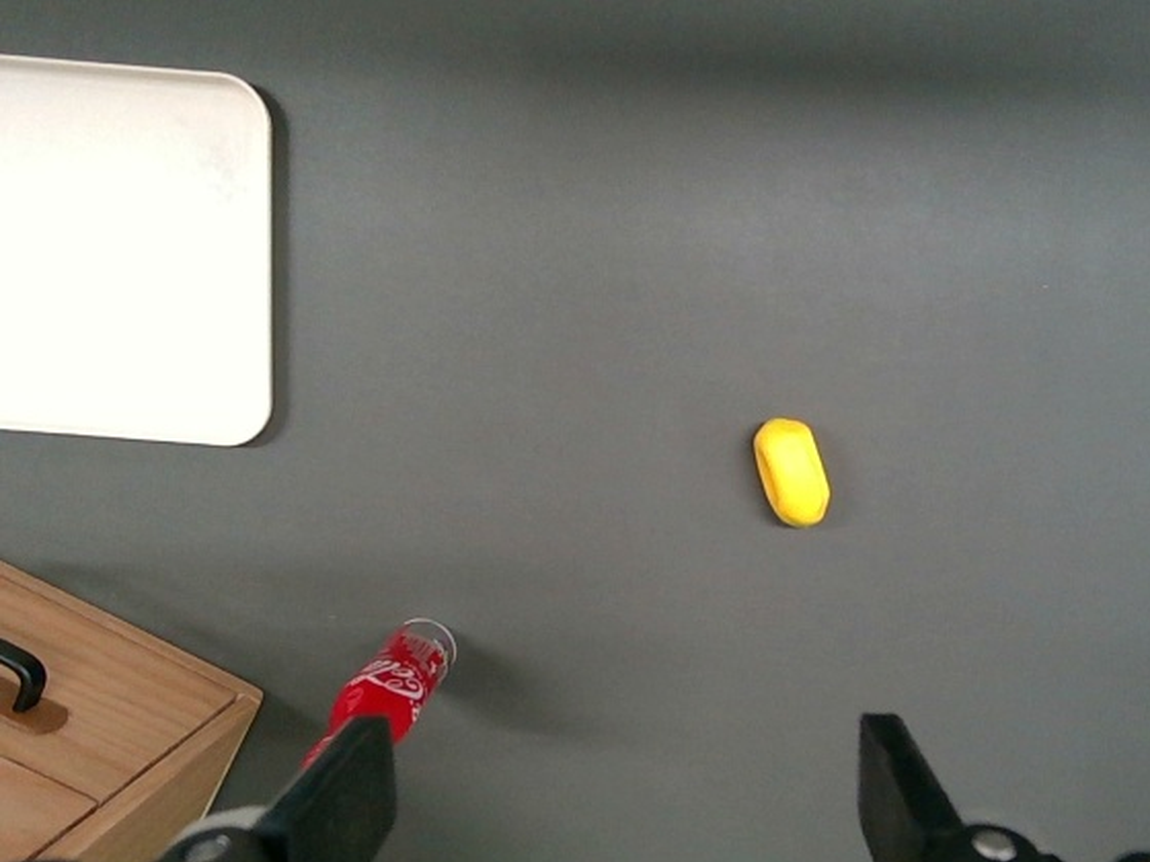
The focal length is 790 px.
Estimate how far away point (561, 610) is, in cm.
62.7
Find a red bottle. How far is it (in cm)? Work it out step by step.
Pixel: (395, 684)
Edge pixels: (351, 682), (413, 723)
Apparent size = √((413 - 351)² + (723 - 682)²) = 74 px
Physical size ≈ 4.9 cm
Depth = focal length × physical size / apparent size = 790 × 4.9 / 74 = 52.3 cm
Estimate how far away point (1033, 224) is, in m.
0.582
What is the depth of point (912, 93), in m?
0.566
